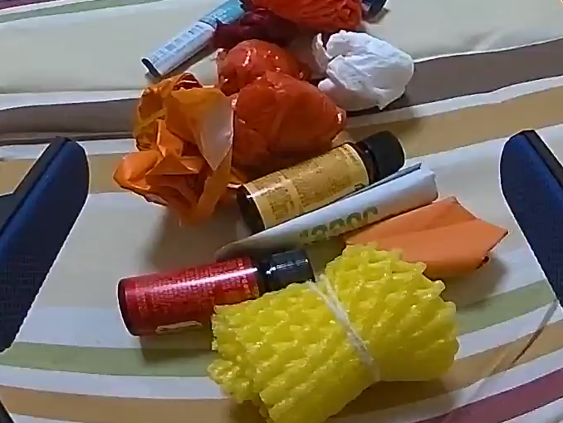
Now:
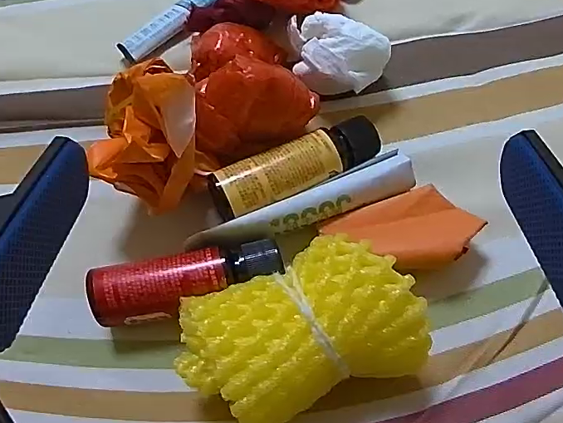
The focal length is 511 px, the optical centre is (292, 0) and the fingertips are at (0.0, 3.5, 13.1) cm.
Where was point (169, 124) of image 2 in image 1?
[205, 137]
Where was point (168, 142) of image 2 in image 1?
[202, 155]
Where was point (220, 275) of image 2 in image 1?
[252, 284]
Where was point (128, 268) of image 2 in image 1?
[160, 277]
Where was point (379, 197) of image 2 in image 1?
[405, 208]
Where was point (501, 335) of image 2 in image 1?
[522, 339]
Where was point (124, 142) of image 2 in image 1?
[158, 155]
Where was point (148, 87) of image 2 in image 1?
[184, 101]
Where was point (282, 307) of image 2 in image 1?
[317, 312]
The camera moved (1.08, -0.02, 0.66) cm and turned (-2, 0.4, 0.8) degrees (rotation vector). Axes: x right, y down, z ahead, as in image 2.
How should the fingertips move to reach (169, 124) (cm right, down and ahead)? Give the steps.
Match in image 1: (205, 137)
Lens distortion: small
With the camera's turn undone = (205, 137) rotated by (2, -0.4, -0.8) degrees = (204, 119)
Disparity in x = 204 − 169 = 35 px
Pixels from centre = 204 − 292 = -88 px
Depth = (focal length × move right − pixels from centre × move ahead) ÷ disparity = (511 × 1.08 − (-88) × 0.66) ÷ 35 = (551.88 − (-58.08)) ÷ 35 = 609.96 ÷ 35 = 17.4 cm
Right of the camera ≈ -4.3 cm
Down from the camera ≈ 4.4 cm
From the fingertips = (right, down, depth) − fingertips = (-4.3, 4.4, 17.4) − (0.0, 3.5, 13.1) = (-4.3, 0.9, 4.3) cm
Is that point where the fingertips would close? no
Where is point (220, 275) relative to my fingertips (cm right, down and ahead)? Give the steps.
Match in image 1: (252, 284)
Lens distortion: too large to triangulate
Estimated depth ≈ 15.4 cm
Right of the camera ≈ -2.4 cm
Down from the camera ≈ 9.3 cm
From the fingertips = (right, down, depth) − fingertips = (-2.4, 9.3, 15.4) − (0.0, 3.5, 13.1) = (-2.4, 5.8, 2.3) cm
Is that point where the fingertips would close? no
